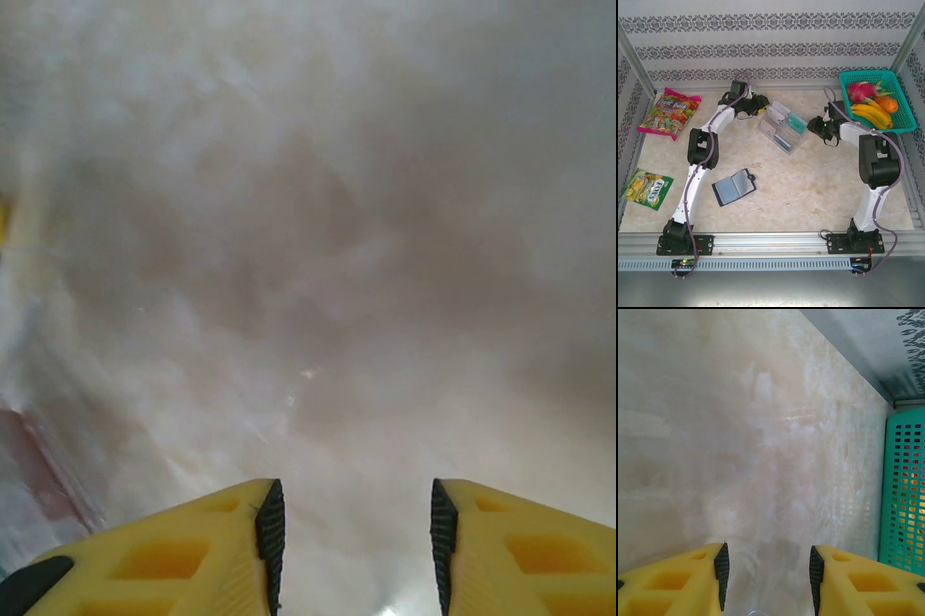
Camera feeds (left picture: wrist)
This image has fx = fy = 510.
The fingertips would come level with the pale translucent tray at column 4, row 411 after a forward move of 0.145m.
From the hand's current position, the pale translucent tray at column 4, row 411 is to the left.
